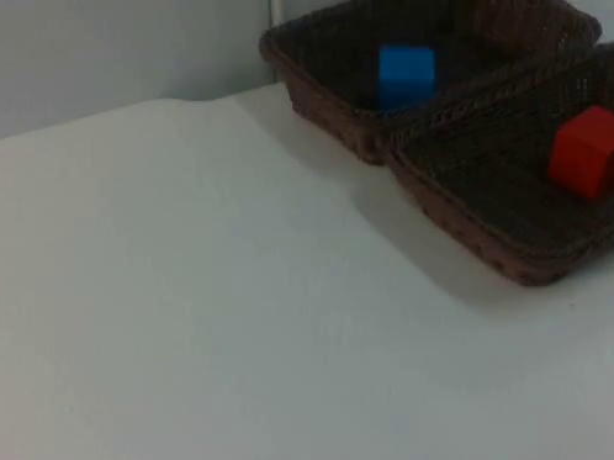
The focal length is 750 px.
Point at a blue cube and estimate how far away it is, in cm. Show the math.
Location: (407, 68)
Edge pixels: (379, 77), (435, 77)
Size in the image = 435 − 379 = 56 px
Physical size ≈ 4.9 cm
Depth = focal length × physical size / size in the image = 750 × 4.9 / 56 = 65.6 cm
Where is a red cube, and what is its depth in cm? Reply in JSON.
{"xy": [597, 147], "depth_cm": 59.4}
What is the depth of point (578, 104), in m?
0.702
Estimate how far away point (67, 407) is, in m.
0.513
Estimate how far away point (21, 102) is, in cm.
71.2
